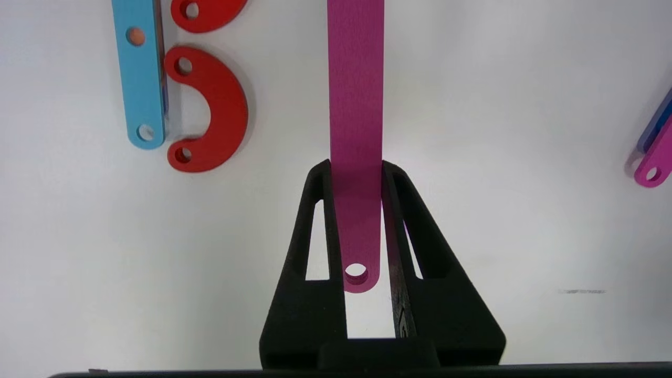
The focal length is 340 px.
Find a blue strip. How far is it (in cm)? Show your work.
Position in the image: (137, 74)
Endpoints: (120, 76), (162, 71)
Size in pixels = √((162 - 120)² + (76 - 71)²) = 42 px
True size ≈ 2.2 cm
Distance = focal length × true size / size in pixels = 340 × 2.2 / 42 = 17.8 cm
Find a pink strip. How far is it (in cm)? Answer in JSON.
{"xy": [355, 105], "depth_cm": 11.3}
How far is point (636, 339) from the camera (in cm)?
27.7
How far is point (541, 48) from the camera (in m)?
0.197
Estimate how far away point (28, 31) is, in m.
0.183
